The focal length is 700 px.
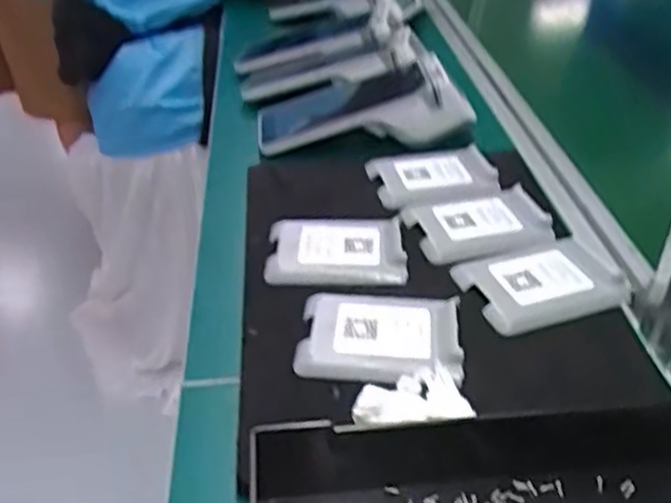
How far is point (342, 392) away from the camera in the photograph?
415 mm

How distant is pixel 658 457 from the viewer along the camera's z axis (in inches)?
14.26

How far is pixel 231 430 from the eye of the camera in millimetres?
408

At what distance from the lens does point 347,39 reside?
2.792 feet

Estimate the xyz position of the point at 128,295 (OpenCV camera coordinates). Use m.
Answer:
(-0.478, 0.102, 1.626)

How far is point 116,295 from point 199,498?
1319 millimetres

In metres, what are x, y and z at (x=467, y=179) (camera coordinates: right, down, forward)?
(0.114, -0.062, 0.610)

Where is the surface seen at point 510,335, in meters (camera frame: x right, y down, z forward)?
(0.114, 0.055, 0.457)

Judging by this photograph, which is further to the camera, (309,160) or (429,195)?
(309,160)

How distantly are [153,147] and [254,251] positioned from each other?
2.454 ft

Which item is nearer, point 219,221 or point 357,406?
point 357,406

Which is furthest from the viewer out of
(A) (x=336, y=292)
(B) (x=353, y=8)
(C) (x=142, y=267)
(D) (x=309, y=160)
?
(C) (x=142, y=267)

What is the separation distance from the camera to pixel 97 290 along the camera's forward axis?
159.6cm

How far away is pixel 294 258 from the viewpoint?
1.723ft

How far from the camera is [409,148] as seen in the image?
674 mm

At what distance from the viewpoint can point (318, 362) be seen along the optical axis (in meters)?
0.435

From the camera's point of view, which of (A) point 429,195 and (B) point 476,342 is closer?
(B) point 476,342

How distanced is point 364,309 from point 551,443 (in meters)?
0.157

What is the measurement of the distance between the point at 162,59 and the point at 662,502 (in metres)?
0.991

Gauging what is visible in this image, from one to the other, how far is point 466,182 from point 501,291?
5.81 inches

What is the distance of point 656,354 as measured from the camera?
45.6 cm

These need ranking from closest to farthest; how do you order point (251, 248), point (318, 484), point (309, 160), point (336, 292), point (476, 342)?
point (318, 484) → point (476, 342) → point (336, 292) → point (251, 248) → point (309, 160)

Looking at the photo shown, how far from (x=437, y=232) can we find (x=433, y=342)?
13.4cm
